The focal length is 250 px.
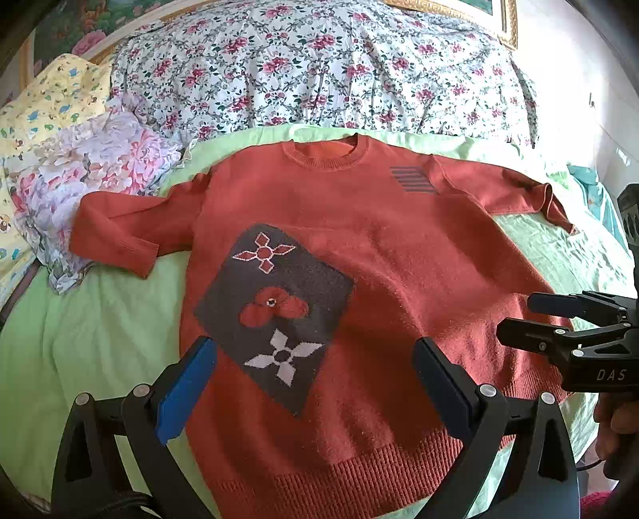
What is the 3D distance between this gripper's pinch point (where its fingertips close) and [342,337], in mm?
101

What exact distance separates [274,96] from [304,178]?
23.5 centimetres

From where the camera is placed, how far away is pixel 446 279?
269mm

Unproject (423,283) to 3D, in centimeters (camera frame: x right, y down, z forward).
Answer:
(12.4, 1.8, 26.4)

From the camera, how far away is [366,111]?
1.603ft

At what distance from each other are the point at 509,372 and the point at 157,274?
0.426 metres

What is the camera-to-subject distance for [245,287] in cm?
26.5

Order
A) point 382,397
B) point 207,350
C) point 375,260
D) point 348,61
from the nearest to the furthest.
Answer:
point 207,350, point 382,397, point 375,260, point 348,61

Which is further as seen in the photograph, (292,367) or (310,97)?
(310,97)

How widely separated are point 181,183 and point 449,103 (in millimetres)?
658

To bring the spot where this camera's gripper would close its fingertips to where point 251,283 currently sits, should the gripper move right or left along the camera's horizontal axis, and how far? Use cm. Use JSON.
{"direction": "left", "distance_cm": 7.1}

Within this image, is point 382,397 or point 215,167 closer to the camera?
point 382,397

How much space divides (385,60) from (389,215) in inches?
14.81

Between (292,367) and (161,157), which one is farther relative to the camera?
(161,157)

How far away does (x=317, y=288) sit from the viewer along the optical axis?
264 millimetres

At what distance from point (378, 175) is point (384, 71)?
0.874 feet

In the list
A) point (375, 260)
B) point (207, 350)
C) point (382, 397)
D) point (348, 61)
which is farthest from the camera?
point (348, 61)

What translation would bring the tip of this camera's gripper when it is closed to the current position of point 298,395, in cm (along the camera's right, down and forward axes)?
(-1.4, 7.2, 5.6)

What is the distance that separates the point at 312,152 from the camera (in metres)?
0.452

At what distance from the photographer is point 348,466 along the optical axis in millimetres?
143

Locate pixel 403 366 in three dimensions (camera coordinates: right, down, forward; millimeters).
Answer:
(77, 87, 195)

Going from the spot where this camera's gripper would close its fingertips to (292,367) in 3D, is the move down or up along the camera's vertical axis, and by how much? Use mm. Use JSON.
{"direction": "down", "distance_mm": 54}

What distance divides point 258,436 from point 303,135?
21.41 inches

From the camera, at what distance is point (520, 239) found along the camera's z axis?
0.317m

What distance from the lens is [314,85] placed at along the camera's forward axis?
0.434 metres

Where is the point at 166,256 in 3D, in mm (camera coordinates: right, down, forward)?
(-209, -16, 301)

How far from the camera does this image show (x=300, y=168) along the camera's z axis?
0.435 meters
